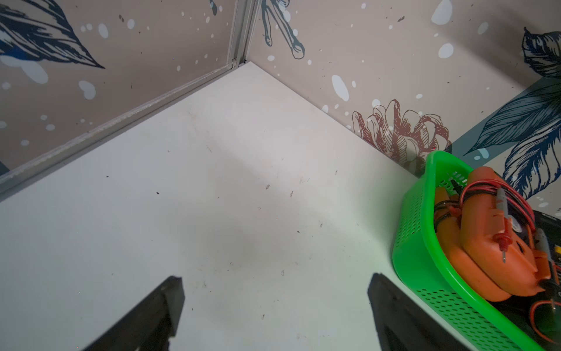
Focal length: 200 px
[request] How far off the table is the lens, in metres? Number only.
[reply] 0.247
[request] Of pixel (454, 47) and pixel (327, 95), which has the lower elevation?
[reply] pixel (327, 95)
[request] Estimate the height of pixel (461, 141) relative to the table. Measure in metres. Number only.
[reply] 0.091
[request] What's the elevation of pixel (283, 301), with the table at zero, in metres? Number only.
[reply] 0.000
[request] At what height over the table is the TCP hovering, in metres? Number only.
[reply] 0.147
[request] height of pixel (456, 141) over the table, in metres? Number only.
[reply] 0.087
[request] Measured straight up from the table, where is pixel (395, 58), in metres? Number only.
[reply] 0.148
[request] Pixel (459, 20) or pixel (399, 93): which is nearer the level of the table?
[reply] pixel (399, 93)
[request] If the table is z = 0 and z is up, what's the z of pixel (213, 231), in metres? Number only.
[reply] 0.000
